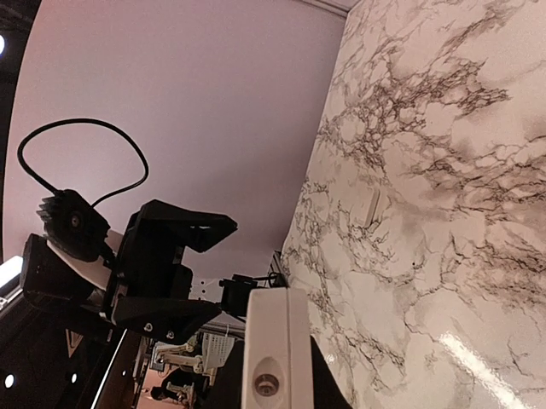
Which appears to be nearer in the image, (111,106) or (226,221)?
(226,221)

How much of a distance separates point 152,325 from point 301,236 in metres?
0.479

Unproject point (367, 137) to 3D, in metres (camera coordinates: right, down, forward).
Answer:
(0.160, -0.103, 0.440)

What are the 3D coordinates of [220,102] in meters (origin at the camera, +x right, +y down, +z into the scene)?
(-0.120, -0.262, 0.734)

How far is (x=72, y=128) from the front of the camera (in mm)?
691

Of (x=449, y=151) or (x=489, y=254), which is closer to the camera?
(x=489, y=254)

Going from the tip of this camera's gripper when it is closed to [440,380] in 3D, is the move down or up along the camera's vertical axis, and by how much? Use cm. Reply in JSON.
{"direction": "down", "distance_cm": 9.8}

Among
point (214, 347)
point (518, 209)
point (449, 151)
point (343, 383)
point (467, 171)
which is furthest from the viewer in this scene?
point (214, 347)

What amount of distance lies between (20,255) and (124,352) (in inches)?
184.71

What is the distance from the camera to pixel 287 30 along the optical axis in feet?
2.351

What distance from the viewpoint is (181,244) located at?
25.7 centimetres

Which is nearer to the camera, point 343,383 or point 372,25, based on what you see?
point 343,383

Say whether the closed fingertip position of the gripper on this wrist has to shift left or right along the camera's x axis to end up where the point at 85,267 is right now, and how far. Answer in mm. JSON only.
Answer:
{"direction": "left", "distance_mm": 153}

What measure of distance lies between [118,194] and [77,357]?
15.203ft

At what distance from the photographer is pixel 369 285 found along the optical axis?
341 millimetres

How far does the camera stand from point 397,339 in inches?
10.16

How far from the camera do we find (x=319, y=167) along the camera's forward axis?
2.091 ft

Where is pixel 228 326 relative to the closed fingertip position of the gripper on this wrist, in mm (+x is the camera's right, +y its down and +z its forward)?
(-124, 344, 781)

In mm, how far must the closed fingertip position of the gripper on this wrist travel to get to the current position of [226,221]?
128

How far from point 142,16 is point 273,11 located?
369 millimetres

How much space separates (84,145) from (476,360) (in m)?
0.906

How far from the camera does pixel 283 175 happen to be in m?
0.791

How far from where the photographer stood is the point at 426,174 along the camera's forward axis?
0.282m

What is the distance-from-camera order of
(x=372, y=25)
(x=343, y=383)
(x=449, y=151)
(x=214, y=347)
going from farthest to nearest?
(x=214, y=347), (x=372, y=25), (x=343, y=383), (x=449, y=151)

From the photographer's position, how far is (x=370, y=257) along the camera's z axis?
35.5cm

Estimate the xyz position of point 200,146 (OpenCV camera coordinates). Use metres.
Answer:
(-0.172, -0.148, 0.751)

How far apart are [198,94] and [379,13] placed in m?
0.484
